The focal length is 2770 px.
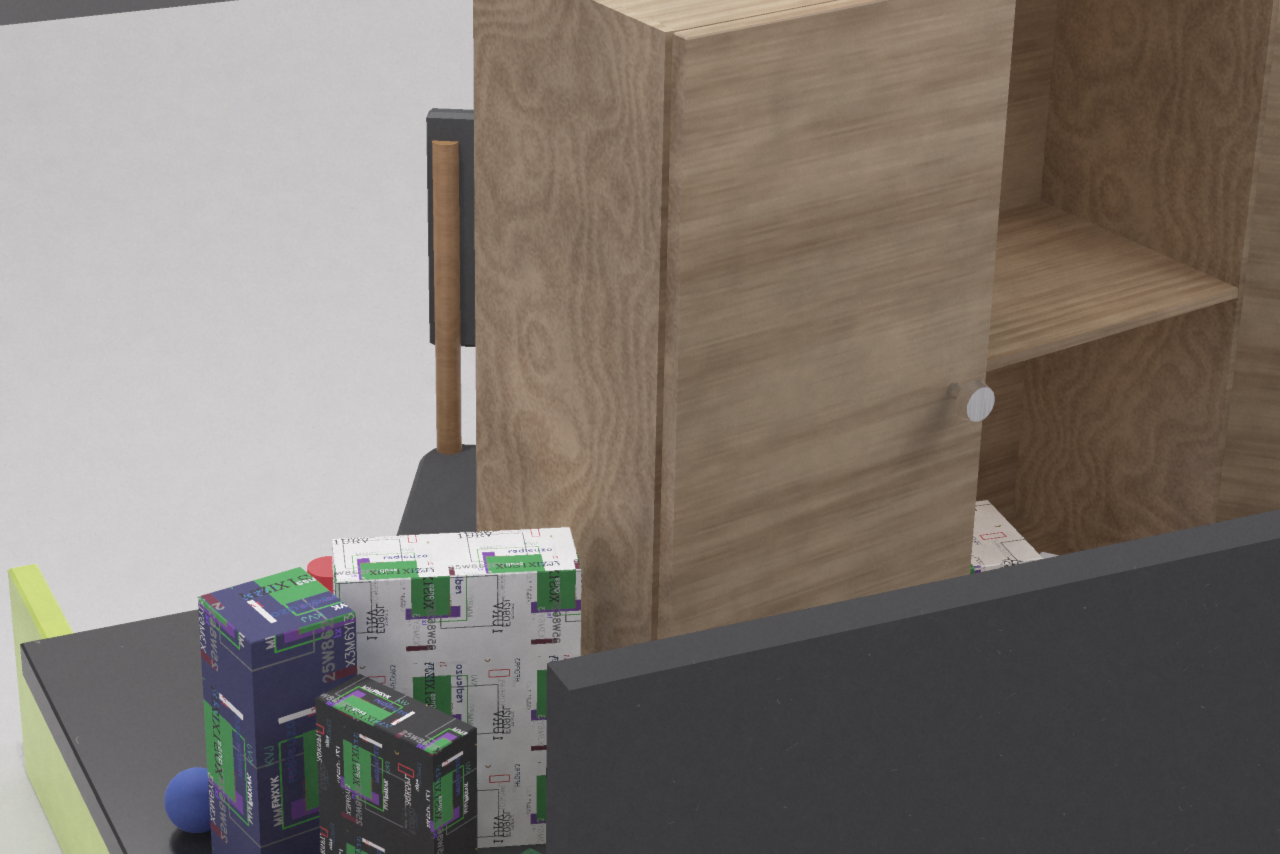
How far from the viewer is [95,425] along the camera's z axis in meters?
4.163

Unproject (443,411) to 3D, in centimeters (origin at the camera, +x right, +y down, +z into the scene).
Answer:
(-21.5, -1.7, 302.9)

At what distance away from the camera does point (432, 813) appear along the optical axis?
1.623 m

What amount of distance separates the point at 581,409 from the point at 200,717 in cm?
39.6

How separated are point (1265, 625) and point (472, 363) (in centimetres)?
336.2

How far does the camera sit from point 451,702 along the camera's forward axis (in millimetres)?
1762

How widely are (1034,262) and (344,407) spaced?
92.46 inches

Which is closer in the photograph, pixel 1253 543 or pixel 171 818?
pixel 1253 543

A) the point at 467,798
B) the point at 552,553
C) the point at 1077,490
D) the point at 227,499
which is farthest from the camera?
the point at 227,499

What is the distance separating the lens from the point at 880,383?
177.5cm

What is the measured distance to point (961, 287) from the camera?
1.786 m

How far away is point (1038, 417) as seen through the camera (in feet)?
7.177

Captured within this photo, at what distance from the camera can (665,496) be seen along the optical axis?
171.4 cm

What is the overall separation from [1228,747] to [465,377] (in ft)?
10.814

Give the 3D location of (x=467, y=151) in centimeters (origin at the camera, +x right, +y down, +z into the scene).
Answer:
(-18.1, -29.0, 291.1)

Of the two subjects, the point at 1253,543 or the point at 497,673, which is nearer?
the point at 1253,543

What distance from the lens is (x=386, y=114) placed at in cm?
547.1
